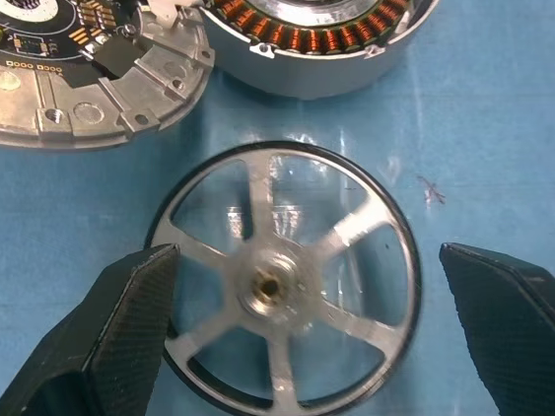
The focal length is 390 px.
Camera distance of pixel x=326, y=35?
0.130 meters
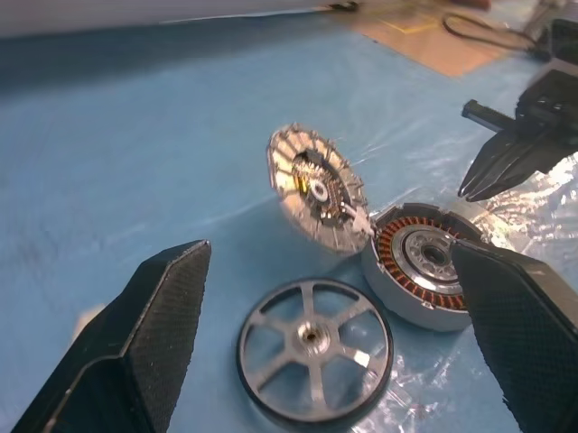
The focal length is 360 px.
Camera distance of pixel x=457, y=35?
0.716 meters
